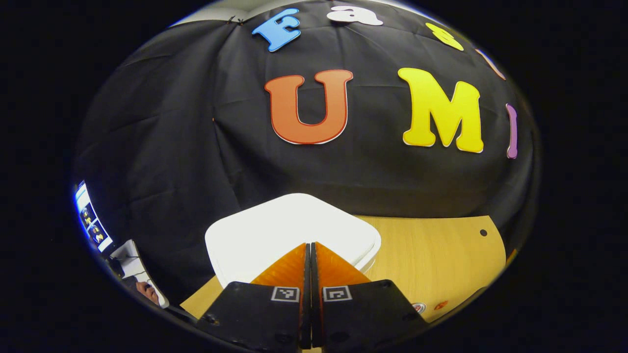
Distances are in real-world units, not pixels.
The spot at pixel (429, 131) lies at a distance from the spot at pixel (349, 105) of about 25 cm.
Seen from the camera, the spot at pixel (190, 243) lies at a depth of 51 cm.
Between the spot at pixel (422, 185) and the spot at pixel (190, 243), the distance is 100 cm.
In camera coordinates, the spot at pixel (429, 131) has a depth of 34 cm.
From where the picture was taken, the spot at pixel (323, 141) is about 45 cm away.
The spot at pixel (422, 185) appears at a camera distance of 43 cm.
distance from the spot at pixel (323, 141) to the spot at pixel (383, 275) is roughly 48 cm
